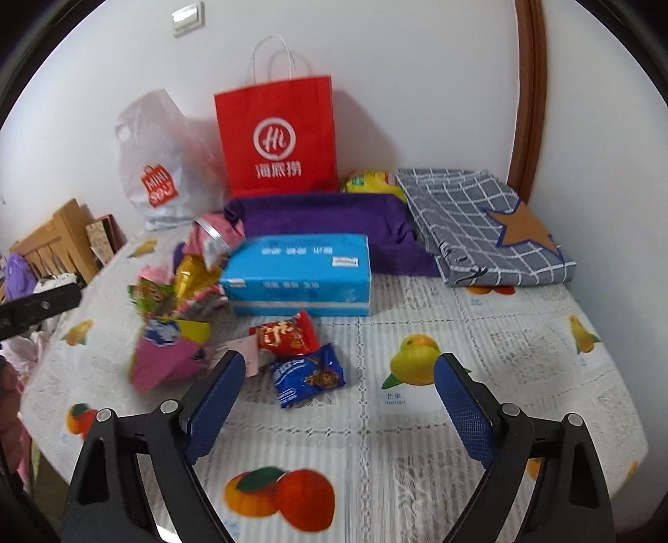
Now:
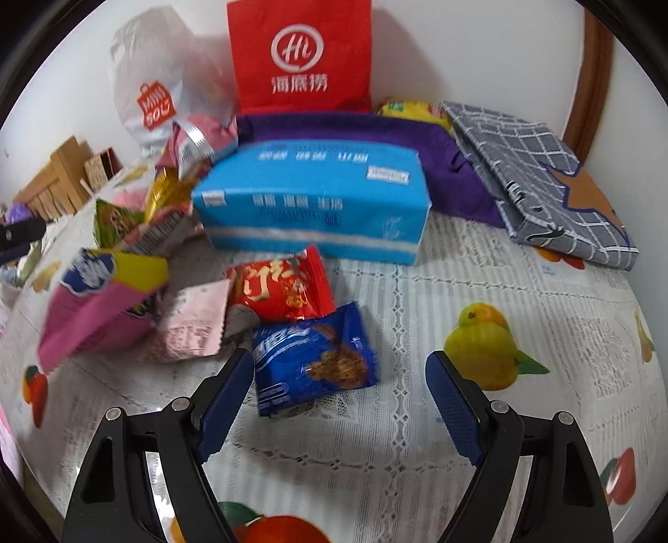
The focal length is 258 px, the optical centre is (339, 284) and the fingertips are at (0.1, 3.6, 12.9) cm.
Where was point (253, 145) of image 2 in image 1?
[255, 241]
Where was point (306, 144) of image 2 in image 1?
[291, 239]
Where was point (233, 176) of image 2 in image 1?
[247, 267]
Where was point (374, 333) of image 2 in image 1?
[344, 359]
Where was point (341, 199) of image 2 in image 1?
[318, 282]
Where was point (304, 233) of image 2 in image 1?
[297, 302]
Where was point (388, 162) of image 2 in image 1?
[346, 250]
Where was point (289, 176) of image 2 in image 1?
[284, 267]
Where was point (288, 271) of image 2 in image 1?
[290, 327]
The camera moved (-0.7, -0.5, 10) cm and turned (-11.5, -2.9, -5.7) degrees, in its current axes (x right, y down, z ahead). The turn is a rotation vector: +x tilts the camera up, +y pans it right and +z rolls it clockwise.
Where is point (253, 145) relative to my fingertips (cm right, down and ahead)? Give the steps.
Same point in image 1: (255, 241)
Lens distortion: too large to triangulate
Depth ~ 18.1 cm
Right of the camera ~ -7.0 cm
Down from the camera ~ -11.3 cm
From the fingertips = (right, down, depth) - fingertips = (-7.0, -11.3, 18.1) - (0.1, 3.6, 12.9) = (-7.1, -14.9, 5.2) cm
Between the fingers? no
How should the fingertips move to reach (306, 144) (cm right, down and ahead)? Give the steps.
Same point in image 1: (291, 239)
Lens distortion: too large to triangulate
Depth ~ 17.6 cm
Right of the camera ~ -2.5 cm
Down from the camera ~ -10.7 cm
From the fingertips = (right, down, depth) - fingertips = (-2.5, -10.7, 17.6) - (0.1, 3.6, 12.9) = (-2.6, -14.3, 4.7) cm
Between the fingers? no
